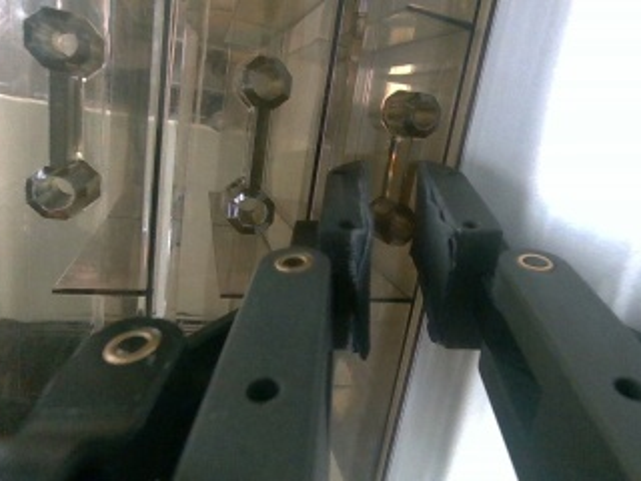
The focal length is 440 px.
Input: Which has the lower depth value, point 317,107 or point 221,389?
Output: point 221,389
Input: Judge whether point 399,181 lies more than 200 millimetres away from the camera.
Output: No
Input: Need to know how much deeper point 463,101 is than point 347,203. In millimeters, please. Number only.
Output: 20
